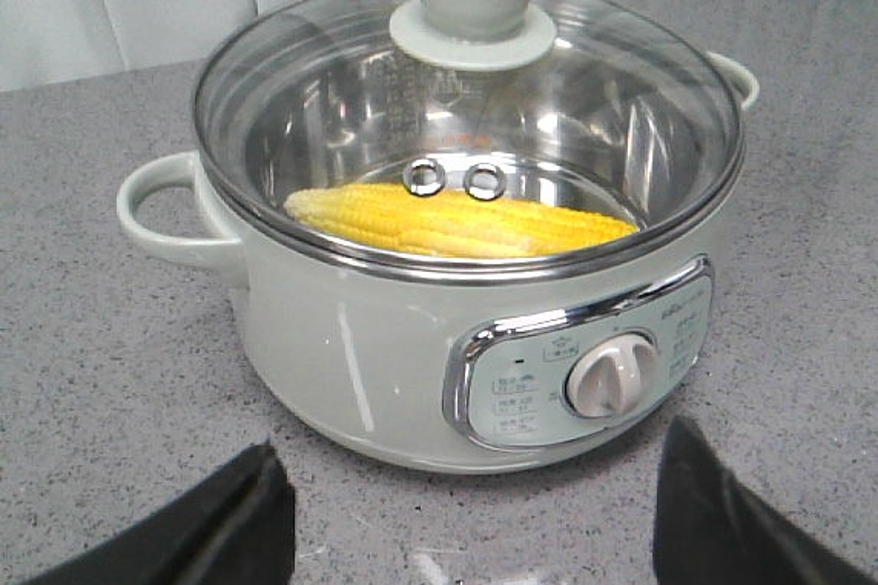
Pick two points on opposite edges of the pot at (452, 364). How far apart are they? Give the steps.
Physical span: about 23.7 cm
Edge pixels: (155, 161), (712, 276)
Span in pixels = sqrt((712 - 155)^2 + (276 - 161)^2) = 569 px
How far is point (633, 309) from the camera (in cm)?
27.6
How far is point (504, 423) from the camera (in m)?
0.29
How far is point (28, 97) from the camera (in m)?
0.60
